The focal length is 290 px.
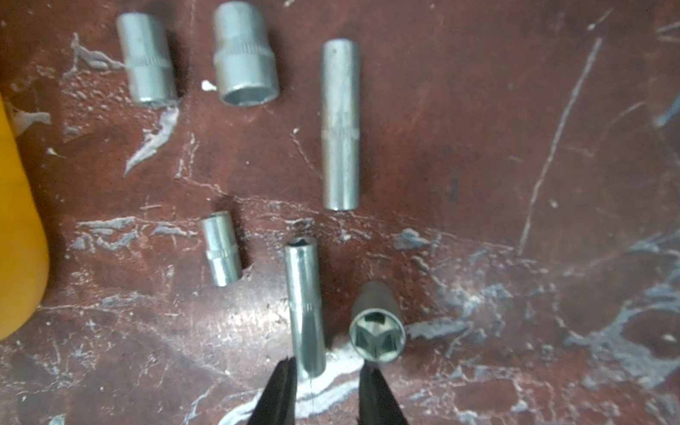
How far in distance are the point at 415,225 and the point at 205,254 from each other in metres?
0.081

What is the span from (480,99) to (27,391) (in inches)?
9.53

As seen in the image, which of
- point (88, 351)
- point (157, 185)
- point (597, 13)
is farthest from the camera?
point (88, 351)

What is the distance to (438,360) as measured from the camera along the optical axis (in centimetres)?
11.1

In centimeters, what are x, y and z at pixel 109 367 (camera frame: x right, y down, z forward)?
(-10.9, 6.8, 13.2)

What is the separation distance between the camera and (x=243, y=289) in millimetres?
115

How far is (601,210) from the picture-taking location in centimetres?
9.4

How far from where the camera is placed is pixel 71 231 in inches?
4.72

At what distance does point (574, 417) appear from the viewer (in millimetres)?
109

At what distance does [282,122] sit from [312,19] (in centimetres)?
3.2

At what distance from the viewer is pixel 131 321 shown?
0.125 m

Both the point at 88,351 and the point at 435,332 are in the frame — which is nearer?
the point at 435,332

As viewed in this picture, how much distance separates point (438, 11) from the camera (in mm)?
88

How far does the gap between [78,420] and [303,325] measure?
0.140m

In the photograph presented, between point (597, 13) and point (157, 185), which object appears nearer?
point (597, 13)

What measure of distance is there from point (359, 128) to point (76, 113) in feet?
0.365

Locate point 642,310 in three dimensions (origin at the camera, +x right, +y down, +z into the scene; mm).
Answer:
(96, 29, 99)

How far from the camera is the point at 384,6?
8.9 cm

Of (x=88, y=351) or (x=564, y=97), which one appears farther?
(x=88, y=351)

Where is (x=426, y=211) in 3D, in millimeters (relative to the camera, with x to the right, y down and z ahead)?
(29, 0, 100)

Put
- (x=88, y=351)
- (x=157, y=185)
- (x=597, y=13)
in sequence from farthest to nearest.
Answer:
1. (x=88, y=351)
2. (x=157, y=185)
3. (x=597, y=13)

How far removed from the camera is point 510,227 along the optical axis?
9.8 centimetres

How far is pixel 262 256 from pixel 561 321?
0.106 meters
